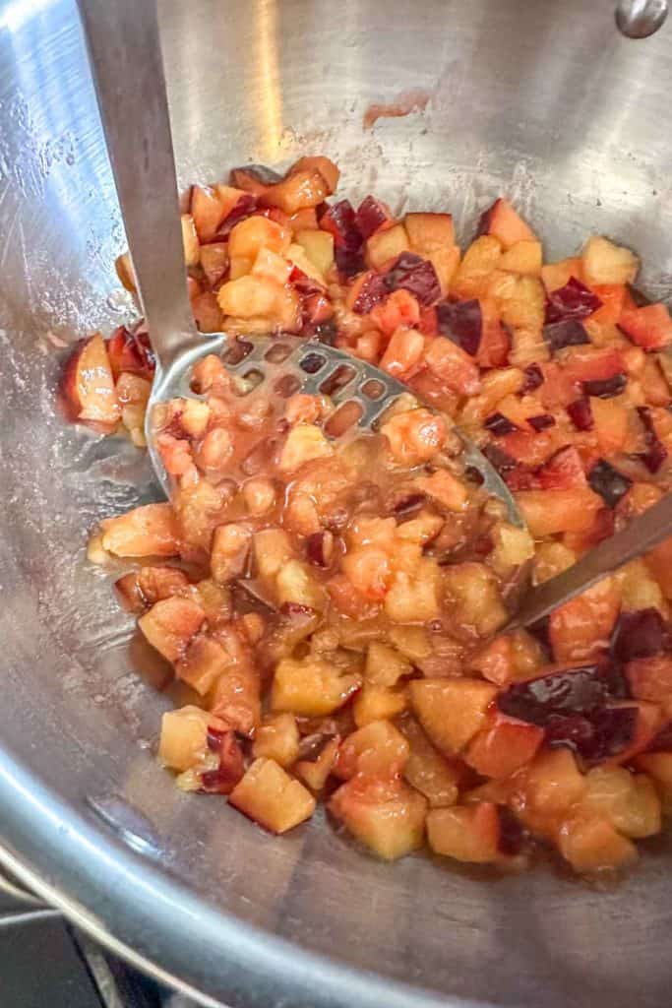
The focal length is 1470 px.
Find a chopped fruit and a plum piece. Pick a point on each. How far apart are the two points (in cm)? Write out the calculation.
Chopped fruit: at (381, 814), depth: about 29.4 cm
Plum piece: at (554, 695), depth: about 31.1 cm
Gap across the image: about 4.3 cm
Depth gap = 31.1 - 29.4 = 1.7 cm
Distance = sqrt(gap across the image^2 + depth gap^2) = sqrt(4.3^2 + 1.7^2) = 4.6 cm
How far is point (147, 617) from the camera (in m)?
0.32
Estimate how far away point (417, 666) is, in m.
0.32
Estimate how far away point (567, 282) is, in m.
0.39
